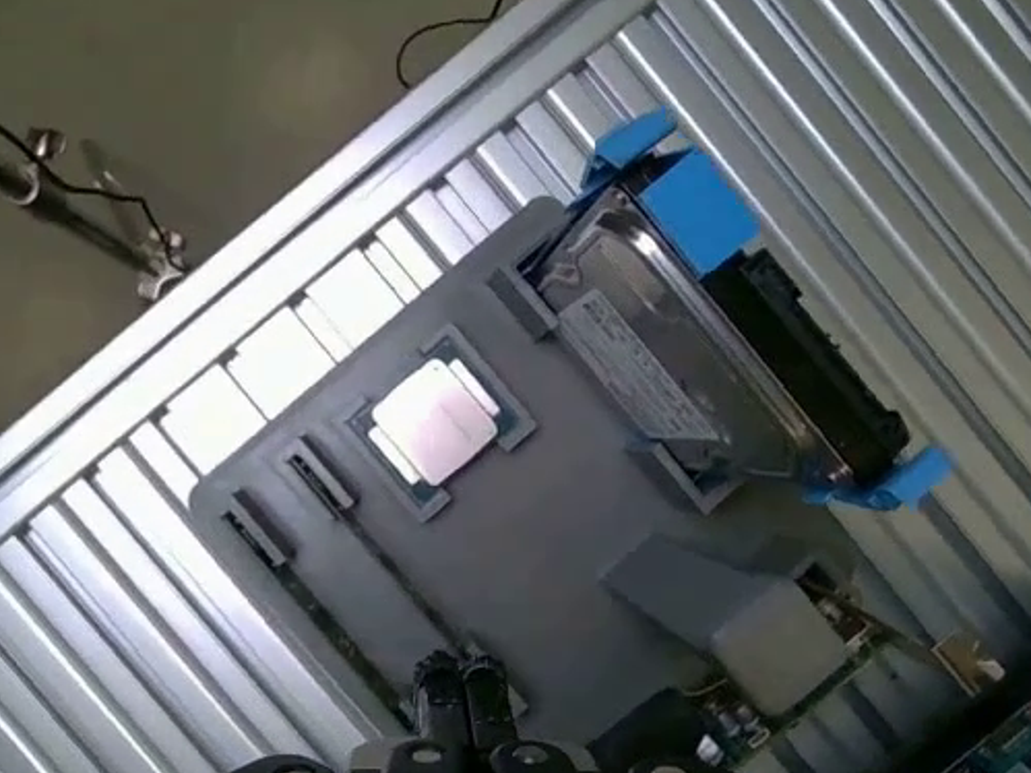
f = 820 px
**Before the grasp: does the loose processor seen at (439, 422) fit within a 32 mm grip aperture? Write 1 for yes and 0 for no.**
0

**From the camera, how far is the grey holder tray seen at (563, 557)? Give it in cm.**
35.0 cm.

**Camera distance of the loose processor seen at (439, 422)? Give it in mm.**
Looks like 335 mm.

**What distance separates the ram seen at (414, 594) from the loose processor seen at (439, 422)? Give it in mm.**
Approximately 75 mm.

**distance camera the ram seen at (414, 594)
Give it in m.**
Estimated at 0.349 m.

